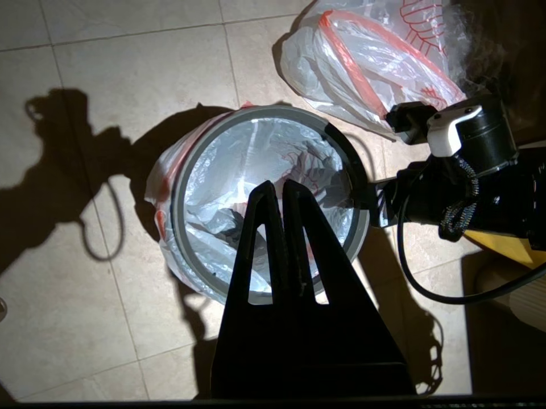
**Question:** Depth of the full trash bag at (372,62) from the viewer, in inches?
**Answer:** 25.2

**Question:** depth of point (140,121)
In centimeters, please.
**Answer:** 66.2

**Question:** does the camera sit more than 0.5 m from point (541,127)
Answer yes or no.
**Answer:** yes

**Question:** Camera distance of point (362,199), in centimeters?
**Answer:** 43.1

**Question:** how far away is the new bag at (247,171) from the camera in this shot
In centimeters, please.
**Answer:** 53.7

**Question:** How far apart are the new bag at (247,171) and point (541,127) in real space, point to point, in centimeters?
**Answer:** 66.6

